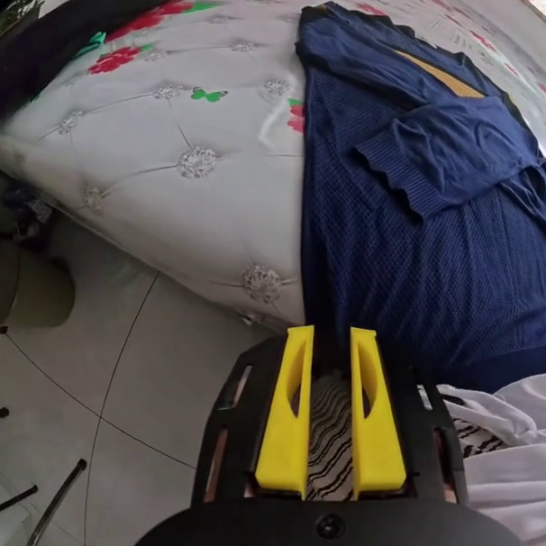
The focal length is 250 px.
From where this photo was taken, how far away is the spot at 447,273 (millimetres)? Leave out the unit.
226
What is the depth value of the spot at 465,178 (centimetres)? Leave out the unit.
27.5
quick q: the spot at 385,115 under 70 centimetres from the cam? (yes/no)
Yes
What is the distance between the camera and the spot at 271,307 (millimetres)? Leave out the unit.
242
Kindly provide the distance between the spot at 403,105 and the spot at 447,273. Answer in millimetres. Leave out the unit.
258
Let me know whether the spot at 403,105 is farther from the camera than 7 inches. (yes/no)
Yes
